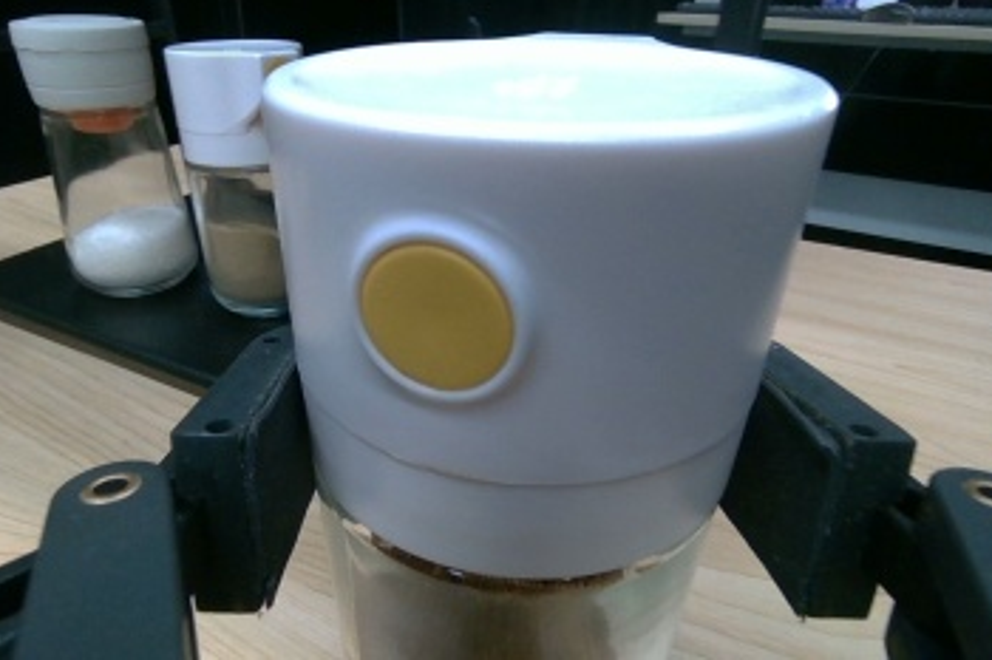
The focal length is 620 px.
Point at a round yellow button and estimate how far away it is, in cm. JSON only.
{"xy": [437, 318], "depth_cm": 4.5}
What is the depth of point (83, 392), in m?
0.279
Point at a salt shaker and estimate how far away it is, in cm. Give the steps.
Location: (83, 52)
Edge pixels: (53, 164), (162, 135)
Span in the image = sqrt((162 - 53)**2 + (164 - 135)**2) = 113 px
Physical span ~ 5.3 cm
Distance = focal length * physical span / span in the image = 620 * 5.3 / 113 = 29.1 cm
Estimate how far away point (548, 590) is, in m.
0.062
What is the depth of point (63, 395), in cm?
27.6
